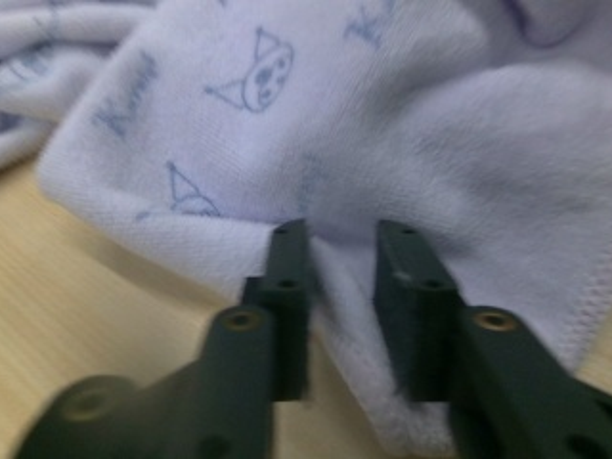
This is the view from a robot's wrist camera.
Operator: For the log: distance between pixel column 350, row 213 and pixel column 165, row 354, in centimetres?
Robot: 6.6
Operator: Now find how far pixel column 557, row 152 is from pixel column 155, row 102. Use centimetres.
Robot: 10.9
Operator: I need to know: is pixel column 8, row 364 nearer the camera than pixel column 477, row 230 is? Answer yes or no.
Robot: no
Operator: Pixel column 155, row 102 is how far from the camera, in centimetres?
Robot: 12.5
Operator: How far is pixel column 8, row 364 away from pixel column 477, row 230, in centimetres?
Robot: 13.7
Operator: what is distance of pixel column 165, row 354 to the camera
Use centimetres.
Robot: 11.8
